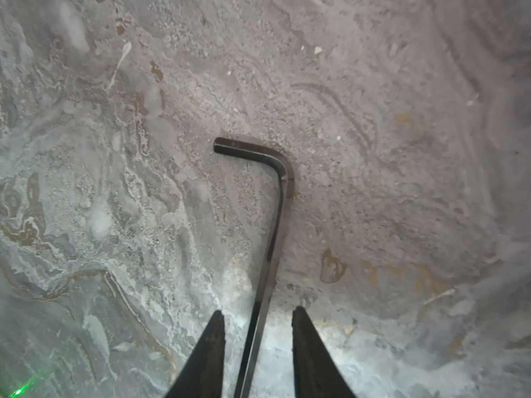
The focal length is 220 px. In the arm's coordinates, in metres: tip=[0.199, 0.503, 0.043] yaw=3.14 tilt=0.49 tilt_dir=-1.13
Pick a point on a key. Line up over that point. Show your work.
Key: at (276, 221)
Spot straight below the gripper: (262, 292)
Offset right in the image ≈ 0.008 m
Offset up in the image ≈ 0.037 m
Image right, in the arm's axes = (cos(yaw), sin(yaw)) = (cos(3.14), sin(3.14)) = (-1.000, 0.002)
Image up, in the arm's axes = (-sin(yaw), cos(yaw)) = (-0.002, -1.000)
Move = offset right · image right + offset up · image up = 0.008 · (-1.000, 0.002) + 0.037 · (-0.002, -1.000) = (-0.008, -0.037) m
Target = tip + move = (0.199, 0.503) + (-0.008, -0.037) = (0.191, 0.466) m
Distance to move = √((-0.008)² + (-0.037)²) = 0.038 m
Lined up to begin with (within 0.02 m)? 0.038 ≥ 0.02, so no
